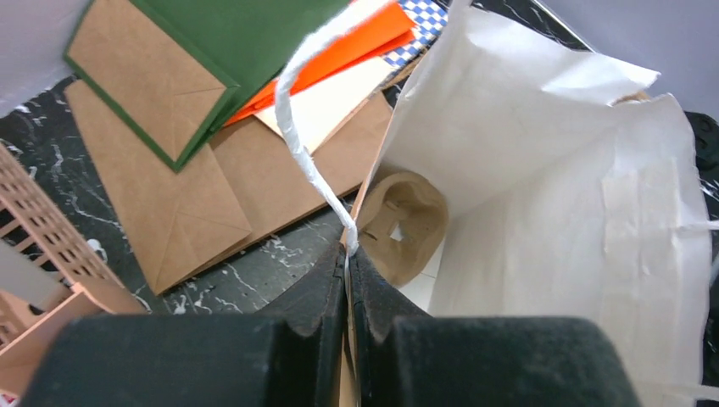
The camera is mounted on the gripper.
Operator: Which is farther from the spot the photo was taken from, pixel x=218, y=169 or pixel x=620, y=197?
A. pixel x=620, y=197
B. pixel x=218, y=169
Robot: B
Operator: How far from the camera would you say pixel x=33, y=235 is?
A. 95.2 centimetres
B. 51.9 centimetres
C. 28.2 centimetres
D. 15.4 centimetres
Robot: C
Operator: which is deeper pixel x=88, y=270 or pixel x=327, y=119
A. pixel x=88, y=270
B. pixel x=327, y=119
Robot: B
